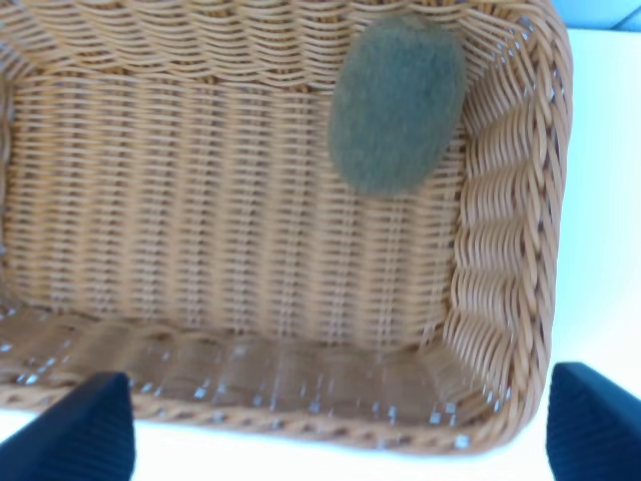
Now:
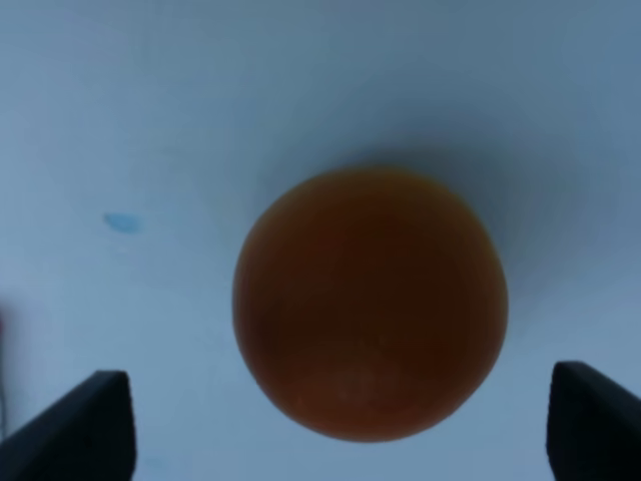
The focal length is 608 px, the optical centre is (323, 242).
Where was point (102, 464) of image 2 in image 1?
on the gripper
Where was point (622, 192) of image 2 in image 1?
out of view
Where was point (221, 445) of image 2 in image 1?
out of view
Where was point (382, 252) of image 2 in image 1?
out of view
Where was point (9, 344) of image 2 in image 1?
out of view
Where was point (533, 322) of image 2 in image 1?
out of view
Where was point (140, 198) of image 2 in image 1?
out of view
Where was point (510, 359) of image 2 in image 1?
out of view
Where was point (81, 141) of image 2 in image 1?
out of view
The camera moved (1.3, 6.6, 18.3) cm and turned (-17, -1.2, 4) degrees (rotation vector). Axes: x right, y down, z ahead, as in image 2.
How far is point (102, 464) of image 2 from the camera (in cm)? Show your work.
In image 1: it moves with the camera, so can't triangulate
Estimated depth ≈ 10.0 cm
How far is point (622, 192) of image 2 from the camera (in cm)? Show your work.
In image 1: out of view, so can't triangulate
Estimated depth ≈ 16.7 cm
